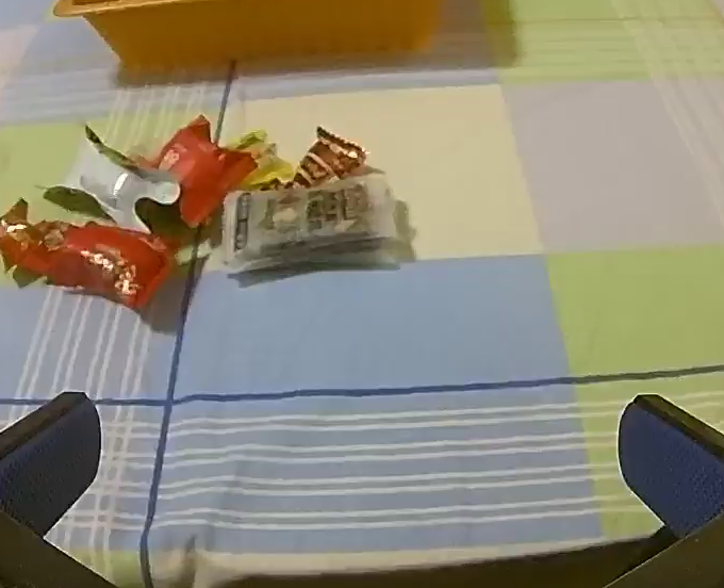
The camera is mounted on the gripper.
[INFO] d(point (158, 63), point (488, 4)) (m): 0.239
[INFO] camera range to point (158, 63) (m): 0.529
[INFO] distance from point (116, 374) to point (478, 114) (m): 0.253
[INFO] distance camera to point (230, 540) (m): 0.298
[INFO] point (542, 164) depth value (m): 0.423
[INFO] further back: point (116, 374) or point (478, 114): point (478, 114)
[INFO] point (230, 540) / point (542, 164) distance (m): 0.255
